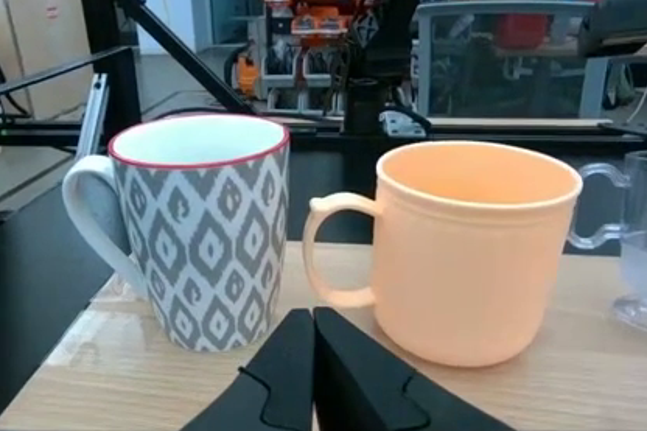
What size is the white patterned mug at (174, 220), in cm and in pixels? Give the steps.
True span ≈ 11.5 cm
Edges: (171, 339), (177, 116)
Span in the image = √((177 − 171)² + (339 − 116)²) = 223 px
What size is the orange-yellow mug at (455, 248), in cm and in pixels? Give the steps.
True span ≈ 11.0 cm
Edges: (311, 207), (554, 277)
Span in the image = √((554 − 311)² + (277 − 207)²) = 253 px
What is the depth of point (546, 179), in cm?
22.6
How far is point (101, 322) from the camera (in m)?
0.28
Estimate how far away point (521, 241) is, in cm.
19.7
